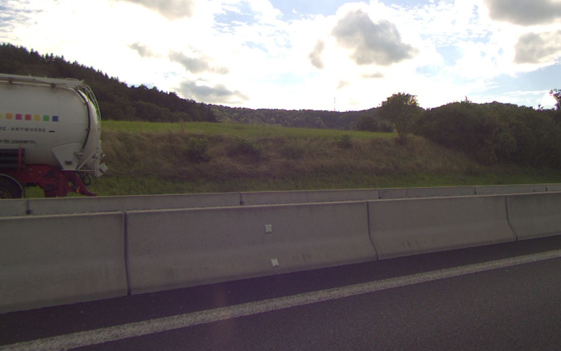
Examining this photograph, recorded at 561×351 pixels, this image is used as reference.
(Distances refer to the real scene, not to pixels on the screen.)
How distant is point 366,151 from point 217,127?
448 inches

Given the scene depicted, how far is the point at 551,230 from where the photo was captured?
927cm

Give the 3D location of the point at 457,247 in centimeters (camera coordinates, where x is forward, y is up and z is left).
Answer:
(740, -112, -289)

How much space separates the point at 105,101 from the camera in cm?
1299

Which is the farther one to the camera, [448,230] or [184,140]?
[184,140]

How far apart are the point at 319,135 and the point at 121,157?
2307 centimetres

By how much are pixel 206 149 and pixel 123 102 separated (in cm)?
1320

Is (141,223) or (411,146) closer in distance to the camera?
(141,223)

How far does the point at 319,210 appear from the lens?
20.6 ft

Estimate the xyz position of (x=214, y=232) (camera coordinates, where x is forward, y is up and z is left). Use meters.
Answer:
(5.41, -0.66, 0.79)

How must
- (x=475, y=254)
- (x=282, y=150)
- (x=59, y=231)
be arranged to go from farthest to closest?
(x=282, y=150) → (x=475, y=254) → (x=59, y=231)

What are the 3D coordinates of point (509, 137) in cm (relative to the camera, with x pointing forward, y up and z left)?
(4197, 342, -2134)

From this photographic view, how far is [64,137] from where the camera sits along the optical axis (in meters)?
12.4

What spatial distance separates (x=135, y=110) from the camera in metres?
13.7

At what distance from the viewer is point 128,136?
44.0 ft

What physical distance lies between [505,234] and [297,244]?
4.51 meters

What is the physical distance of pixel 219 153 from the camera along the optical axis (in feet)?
91.9

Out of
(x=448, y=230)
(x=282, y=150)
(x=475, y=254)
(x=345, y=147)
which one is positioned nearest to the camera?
(x=475, y=254)

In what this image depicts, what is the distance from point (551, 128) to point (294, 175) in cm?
3340

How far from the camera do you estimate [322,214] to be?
20.8 ft

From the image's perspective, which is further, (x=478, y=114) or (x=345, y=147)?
(x=478, y=114)

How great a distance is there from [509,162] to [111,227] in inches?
1785

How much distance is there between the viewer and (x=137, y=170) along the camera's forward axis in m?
14.6
